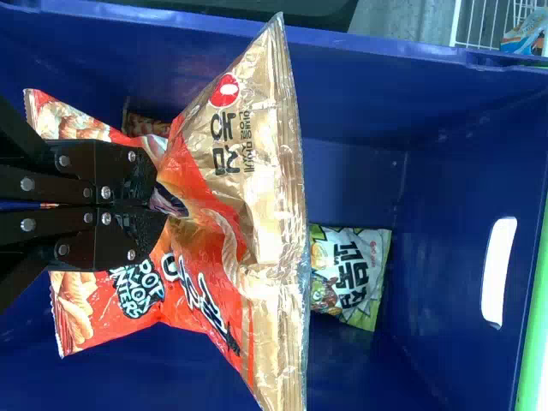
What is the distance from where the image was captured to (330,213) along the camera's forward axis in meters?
0.349

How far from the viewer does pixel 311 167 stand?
34.8 cm

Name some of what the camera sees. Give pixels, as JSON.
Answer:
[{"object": "gold-and-red snack bag", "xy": [247, 170]}, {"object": "green bag", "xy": [351, 274]}, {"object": "crate", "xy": [462, 162]}]
